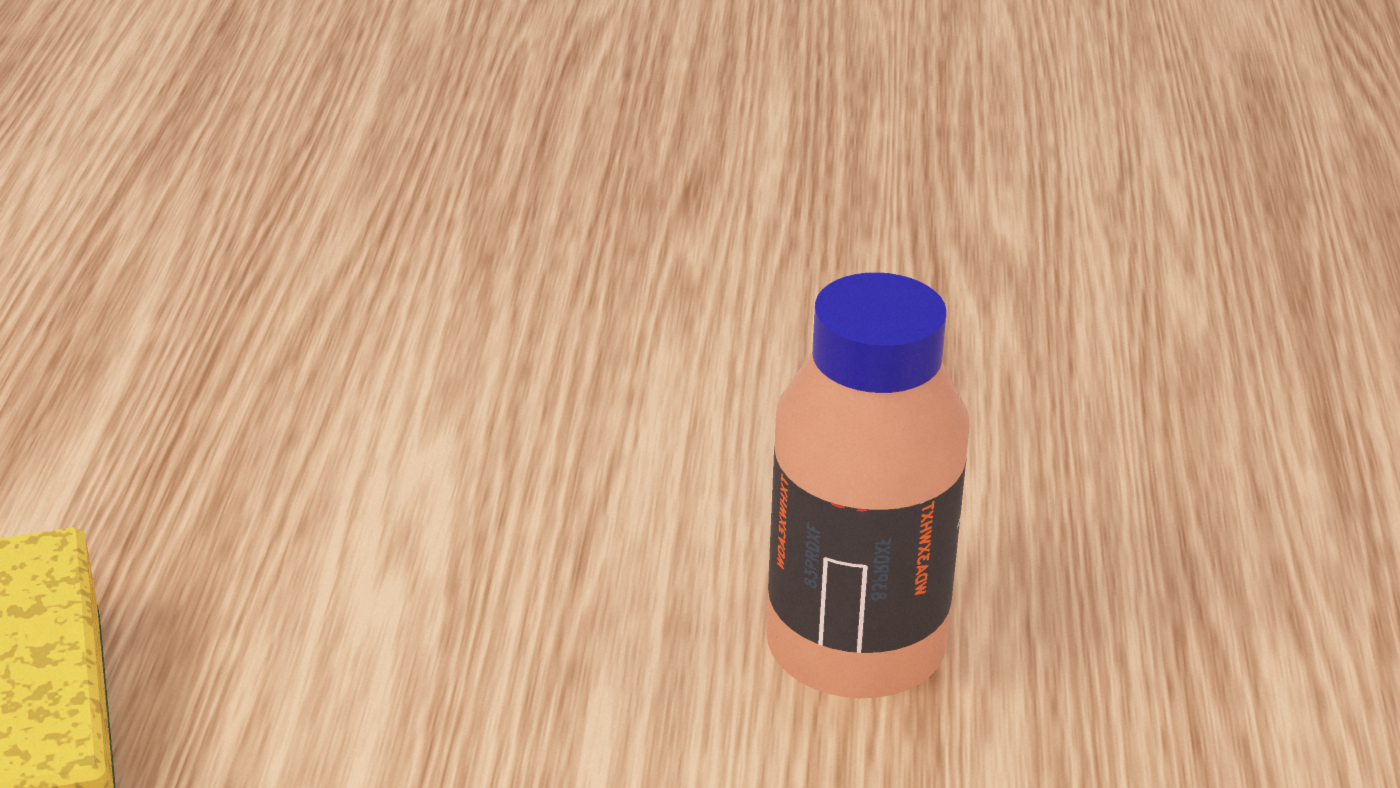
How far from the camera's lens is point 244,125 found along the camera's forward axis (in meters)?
0.790

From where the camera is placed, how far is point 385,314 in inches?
27.50

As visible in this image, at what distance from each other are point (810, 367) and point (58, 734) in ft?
0.614

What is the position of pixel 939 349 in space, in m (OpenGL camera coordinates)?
(0.054, 0.010, -0.525)

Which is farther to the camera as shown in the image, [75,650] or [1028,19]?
[1028,19]

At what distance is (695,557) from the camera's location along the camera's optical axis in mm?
609

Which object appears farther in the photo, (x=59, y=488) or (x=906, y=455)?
(x=59, y=488)

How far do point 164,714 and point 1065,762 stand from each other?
0.216m

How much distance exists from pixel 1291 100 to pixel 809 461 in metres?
0.360

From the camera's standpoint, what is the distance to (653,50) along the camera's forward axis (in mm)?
839

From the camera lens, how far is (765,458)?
64.4 cm

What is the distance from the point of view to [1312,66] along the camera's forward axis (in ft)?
2.747

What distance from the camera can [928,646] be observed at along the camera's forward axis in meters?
0.565

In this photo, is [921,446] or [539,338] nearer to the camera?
[921,446]

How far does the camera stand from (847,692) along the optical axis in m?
0.565

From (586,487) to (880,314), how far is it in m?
0.137

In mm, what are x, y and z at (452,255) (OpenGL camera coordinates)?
(-78, 43, -726)
